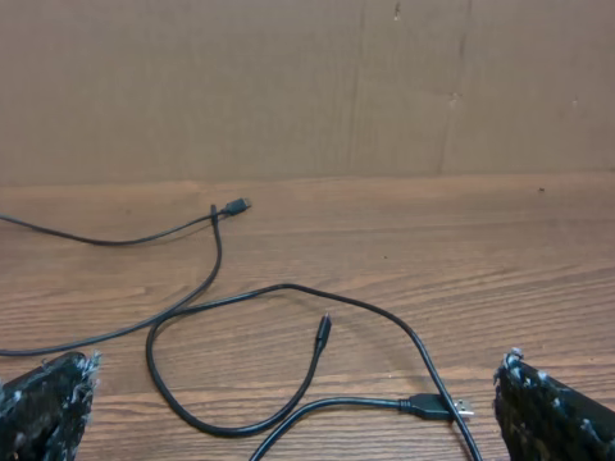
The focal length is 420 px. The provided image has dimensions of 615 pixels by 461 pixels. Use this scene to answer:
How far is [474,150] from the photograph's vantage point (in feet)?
2.124

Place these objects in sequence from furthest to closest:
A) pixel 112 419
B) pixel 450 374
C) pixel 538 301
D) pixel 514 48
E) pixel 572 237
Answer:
pixel 514 48 > pixel 572 237 > pixel 538 301 > pixel 450 374 > pixel 112 419

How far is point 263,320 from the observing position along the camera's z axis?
1.163ft

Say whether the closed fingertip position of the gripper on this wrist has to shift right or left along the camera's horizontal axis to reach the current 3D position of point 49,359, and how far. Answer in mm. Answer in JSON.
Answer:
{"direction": "left", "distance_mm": 192}

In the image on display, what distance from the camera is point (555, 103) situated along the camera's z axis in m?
0.629

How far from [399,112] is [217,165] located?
0.274m

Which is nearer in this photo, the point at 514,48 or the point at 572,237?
the point at 572,237

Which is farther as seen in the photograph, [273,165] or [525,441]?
[273,165]

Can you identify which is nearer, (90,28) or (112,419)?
(112,419)

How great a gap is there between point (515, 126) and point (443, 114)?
0.395ft

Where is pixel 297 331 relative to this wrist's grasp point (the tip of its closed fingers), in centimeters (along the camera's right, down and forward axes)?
(-0.5, 4.9, 25.0)

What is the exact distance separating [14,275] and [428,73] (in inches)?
21.87

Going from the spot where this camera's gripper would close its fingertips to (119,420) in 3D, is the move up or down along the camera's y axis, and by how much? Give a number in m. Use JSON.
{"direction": "down", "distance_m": 0.090}

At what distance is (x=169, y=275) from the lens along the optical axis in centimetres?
40.4

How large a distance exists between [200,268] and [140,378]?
0.139m

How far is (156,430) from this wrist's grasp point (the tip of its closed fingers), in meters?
0.213

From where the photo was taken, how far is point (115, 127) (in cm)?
55.6

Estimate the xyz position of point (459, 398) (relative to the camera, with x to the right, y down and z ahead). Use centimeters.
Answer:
(10.6, 11.8, 29.2)

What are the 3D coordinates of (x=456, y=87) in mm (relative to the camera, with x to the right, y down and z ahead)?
(213, -204, 597)

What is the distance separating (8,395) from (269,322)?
28.8 centimetres

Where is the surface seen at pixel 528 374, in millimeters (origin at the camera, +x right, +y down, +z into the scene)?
(45, 30, 85)

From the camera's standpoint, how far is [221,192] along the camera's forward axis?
57.2 cm

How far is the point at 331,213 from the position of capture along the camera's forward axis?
1.736 ft

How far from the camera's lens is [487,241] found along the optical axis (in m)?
0.481

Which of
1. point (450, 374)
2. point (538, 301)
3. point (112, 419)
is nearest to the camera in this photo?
point (112, 419)

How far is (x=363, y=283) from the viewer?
405 mm

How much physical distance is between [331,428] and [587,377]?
0.201 meters
